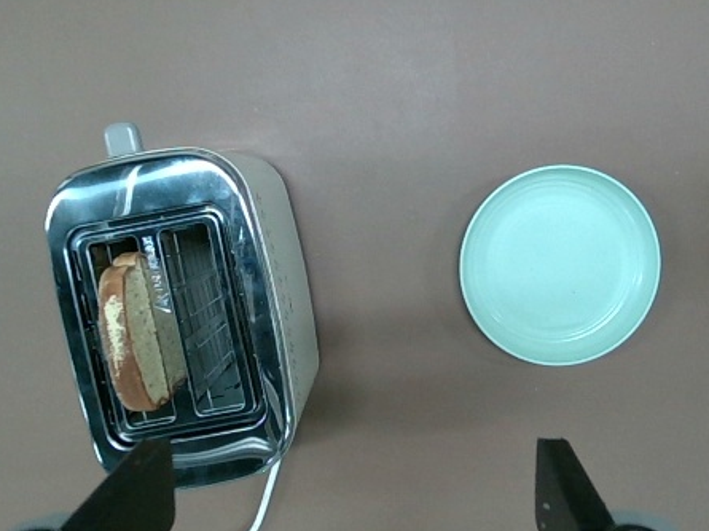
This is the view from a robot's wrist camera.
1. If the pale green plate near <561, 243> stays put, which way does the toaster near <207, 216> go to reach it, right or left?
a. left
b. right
b
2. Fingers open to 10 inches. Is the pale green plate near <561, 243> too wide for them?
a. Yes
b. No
b
